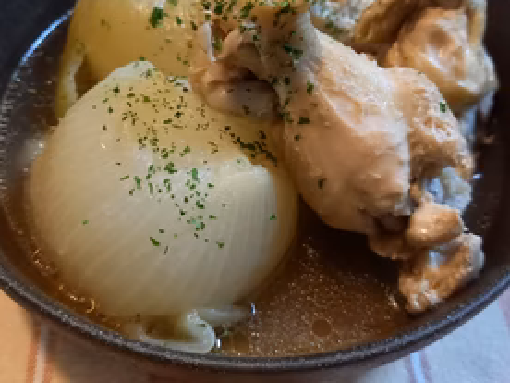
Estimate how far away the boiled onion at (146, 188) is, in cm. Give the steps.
Edges: (26, 194), (297, 196)
Physical span ≈ 8.3 cm
Apparent span = √((297 − 26)² + (196 − 194)²) = 271 px
Focal length ≈ 530 px
Depth = focal length × physical span ÷ apparent span = 530 × 8.3 ÷ 271 = 16.2 cm
